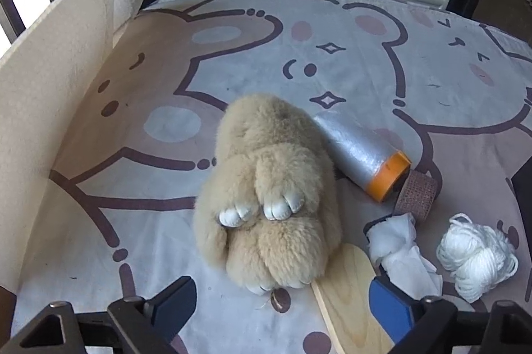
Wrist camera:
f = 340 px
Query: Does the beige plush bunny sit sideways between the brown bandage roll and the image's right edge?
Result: No.
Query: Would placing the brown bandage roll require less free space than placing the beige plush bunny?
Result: Yes.
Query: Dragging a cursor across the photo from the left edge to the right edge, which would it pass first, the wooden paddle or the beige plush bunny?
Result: The beige plush bunny.
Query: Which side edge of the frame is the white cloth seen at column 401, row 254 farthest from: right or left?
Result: Left.
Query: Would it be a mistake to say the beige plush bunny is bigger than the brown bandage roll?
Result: No.
